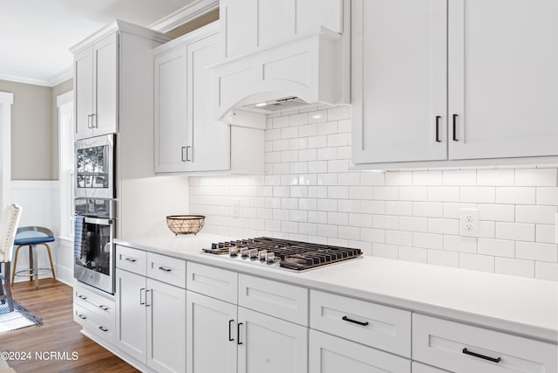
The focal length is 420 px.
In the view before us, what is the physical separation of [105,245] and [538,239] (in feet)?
9.21

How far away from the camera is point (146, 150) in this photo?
3.24 m

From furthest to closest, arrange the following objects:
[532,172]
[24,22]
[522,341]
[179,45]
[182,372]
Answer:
[24,22] → [179,45] → [182,372] → [532,172] → [522,341]

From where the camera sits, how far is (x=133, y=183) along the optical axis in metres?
3.15

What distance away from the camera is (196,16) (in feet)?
11.3

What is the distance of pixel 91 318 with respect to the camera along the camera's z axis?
343 cm

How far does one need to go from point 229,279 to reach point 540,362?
1412mm

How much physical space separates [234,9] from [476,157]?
162cm

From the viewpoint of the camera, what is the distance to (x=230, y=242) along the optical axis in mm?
2615

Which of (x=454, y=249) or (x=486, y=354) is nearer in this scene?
(x=486, y=354)

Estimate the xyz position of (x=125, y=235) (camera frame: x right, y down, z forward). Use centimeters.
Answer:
(-114, 36, 311)

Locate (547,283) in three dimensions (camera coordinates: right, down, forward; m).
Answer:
(1.09, 0.39, 1.70)

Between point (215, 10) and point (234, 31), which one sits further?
point (215, 10)

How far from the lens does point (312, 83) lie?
2.00 metres

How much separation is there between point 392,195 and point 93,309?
8.45 ft

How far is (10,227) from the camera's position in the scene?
13.3ft

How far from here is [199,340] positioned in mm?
2406

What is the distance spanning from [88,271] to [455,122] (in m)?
2.97

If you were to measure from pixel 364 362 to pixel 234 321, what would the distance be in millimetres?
788

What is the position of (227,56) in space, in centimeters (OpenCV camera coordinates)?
(-31, -78, 250)

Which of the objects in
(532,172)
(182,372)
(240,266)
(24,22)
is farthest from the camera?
(24,22)

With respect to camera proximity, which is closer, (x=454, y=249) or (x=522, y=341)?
(x=522, y=341)

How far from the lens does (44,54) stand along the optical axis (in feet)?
15.3
